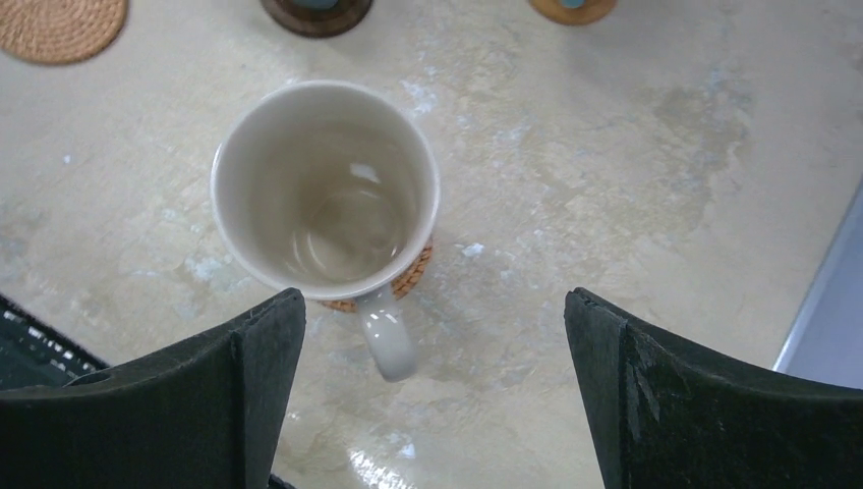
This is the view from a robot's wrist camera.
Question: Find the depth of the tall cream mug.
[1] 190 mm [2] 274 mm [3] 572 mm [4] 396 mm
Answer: [2]

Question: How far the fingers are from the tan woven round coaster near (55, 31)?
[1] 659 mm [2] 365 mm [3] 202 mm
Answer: [2]

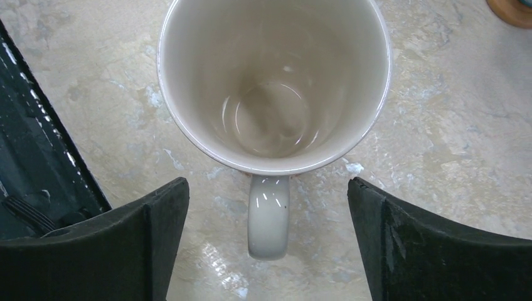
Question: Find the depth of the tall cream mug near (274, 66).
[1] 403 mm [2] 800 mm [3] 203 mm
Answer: [3]

